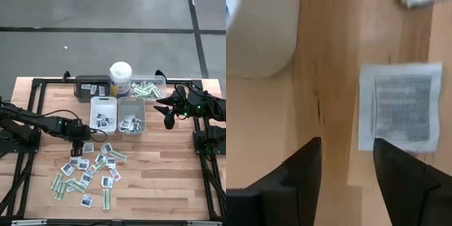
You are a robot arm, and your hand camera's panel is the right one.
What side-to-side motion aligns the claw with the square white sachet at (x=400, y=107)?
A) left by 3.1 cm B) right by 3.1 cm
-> B)
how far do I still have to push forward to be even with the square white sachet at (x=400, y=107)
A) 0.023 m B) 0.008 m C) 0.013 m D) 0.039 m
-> A)
